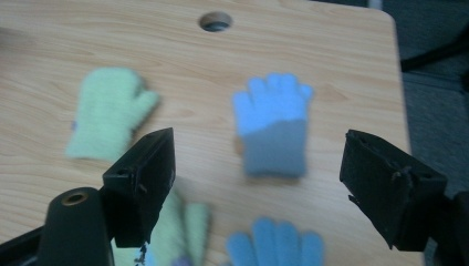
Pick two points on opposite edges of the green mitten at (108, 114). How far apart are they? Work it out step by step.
True size ≈ 6.9 cm
Opposite edges: (77, 107), (141, 122)
Size in pixels = √((141 - 77)² + (122 - 107)²) = 66 px
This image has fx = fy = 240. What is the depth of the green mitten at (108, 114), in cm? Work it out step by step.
Depth = focal length · true size / size in pixels = 240 · 6.9 / 66 = 25.1 cm
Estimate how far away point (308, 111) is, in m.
0.257
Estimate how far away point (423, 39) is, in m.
1.234
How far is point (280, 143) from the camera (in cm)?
22.8
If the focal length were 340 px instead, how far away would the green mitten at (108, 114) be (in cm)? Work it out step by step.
Depth = focal length · true size / size in pixels = 340 · 6.9 / 66 = 35.5 cm
